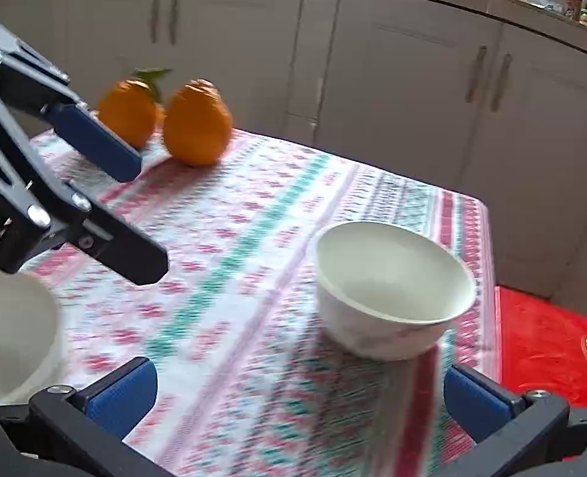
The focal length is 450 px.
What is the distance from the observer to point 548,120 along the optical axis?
35.73 inches

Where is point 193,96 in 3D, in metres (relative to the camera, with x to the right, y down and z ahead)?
(-0.103, -0.148, 0.440)

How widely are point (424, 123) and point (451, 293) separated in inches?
32.41

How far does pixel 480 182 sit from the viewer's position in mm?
1039

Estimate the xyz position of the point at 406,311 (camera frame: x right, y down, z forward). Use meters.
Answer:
(0.081, 0.052, 0.311)

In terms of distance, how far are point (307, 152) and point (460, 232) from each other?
0.219 metres

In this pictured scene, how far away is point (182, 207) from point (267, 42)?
30.29 inches

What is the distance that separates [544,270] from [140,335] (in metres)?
1.131

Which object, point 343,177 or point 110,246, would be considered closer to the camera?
point 110,246

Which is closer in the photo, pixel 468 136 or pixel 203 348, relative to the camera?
pixel 203 348

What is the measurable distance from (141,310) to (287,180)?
246 millimetres

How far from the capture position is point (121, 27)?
3.594 ft

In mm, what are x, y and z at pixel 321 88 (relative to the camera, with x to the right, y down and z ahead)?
(66, -366, 1047)

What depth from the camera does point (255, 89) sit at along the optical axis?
1094mm

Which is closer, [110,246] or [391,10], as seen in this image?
[110,246]

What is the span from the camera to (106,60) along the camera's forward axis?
3.801 feet

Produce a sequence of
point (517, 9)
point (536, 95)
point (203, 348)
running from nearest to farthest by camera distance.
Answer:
point (203, 348) → point (517, 9) → point (536, 95)

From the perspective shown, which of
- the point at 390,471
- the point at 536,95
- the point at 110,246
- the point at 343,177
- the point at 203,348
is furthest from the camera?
the point at 536,95

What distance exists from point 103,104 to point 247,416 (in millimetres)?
405

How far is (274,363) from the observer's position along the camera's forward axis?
0.870 ft

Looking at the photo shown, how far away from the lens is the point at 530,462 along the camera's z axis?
0.066m

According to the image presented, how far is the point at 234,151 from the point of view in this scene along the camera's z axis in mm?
518

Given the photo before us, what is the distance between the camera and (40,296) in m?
0.192
